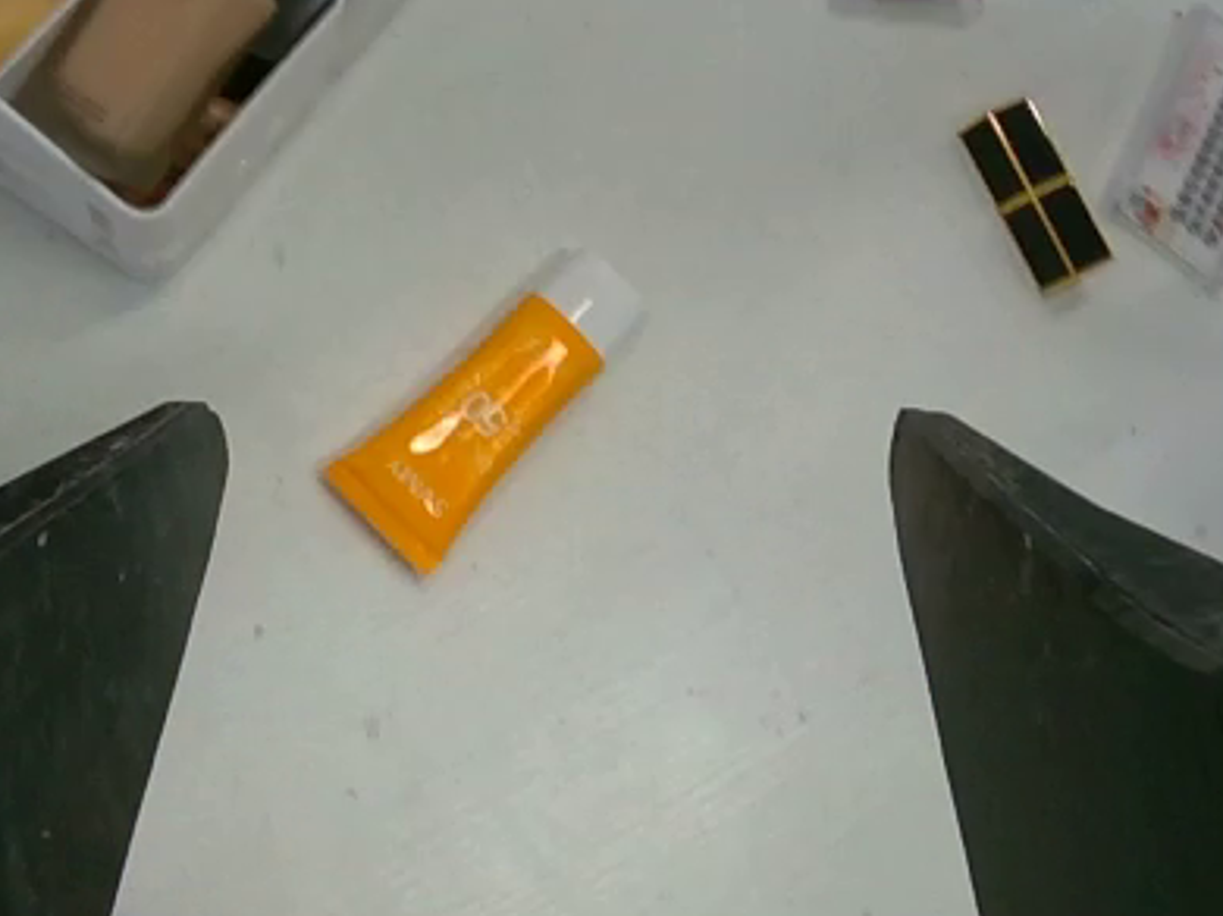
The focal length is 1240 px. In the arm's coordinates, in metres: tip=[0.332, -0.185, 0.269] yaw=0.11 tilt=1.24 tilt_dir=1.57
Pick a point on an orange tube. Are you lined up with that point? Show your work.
Orange tube: pixel (465, 450)
Spot straight below the gripper: (313, 610)
Error right in the picture ≈ 0.041 m
Error up in the picture ≈ 0.049 m
Picture right, in the arm's axes = (cos(yaw), sin(yaw)) = (cos(0.11), sin(0.11)) = (0.994, 0.110)
Picture up, in the arm's axes = (-sin(yaw), cos(yaw)) = (-0.110, 0.994)
Move = error right × picture right + error up × picture up = 0.041 × (0.994, 0.110) + 0.049 × (-0.110, 0.994) = (0.035, 0.053) m
Goal = tip + move = (0.332, -0.185) + (0.035, 0.053) = (0.367, -0.132) m
Distance to move = √(0.035² + 0.053²) = 0.064 m
Lined up (within 0.02 m)? 0.064 ≥ 0.02, so no
